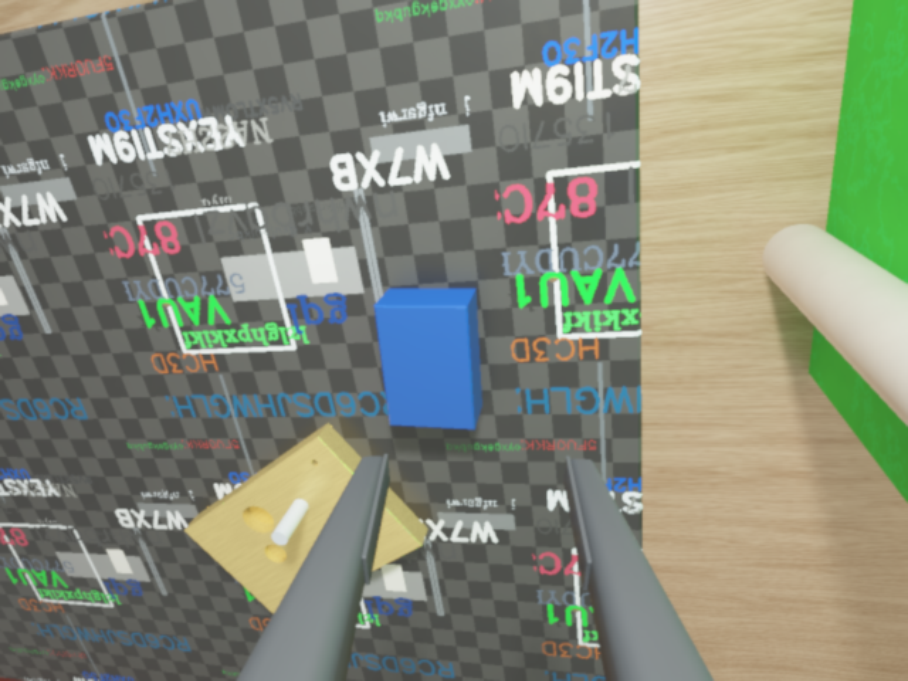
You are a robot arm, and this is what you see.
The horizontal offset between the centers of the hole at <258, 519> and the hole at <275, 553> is 1.1 inches.
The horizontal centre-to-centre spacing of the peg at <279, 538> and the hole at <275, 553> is 2.0 inches.
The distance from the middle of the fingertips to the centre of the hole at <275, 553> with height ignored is 9.4 inches.
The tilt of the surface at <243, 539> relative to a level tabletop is 0°.
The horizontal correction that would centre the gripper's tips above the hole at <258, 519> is 8.8 inches.
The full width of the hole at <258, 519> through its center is 0.9 inches.
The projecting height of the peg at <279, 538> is 1.1 inches.
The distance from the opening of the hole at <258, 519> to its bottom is 0.3 inches.
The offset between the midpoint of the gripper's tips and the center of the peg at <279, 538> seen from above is 7.5 inches.
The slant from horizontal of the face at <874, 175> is 90°.
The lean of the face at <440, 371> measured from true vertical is 90°.
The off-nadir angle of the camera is 27°.
